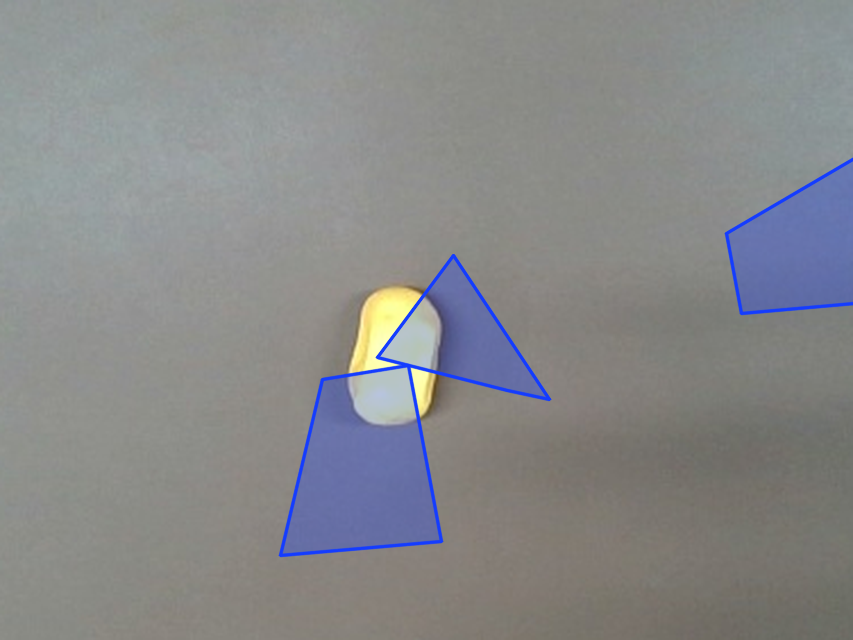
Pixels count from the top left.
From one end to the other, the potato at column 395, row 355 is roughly 93 millimetres.
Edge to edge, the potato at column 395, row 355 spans 58 millimetres.
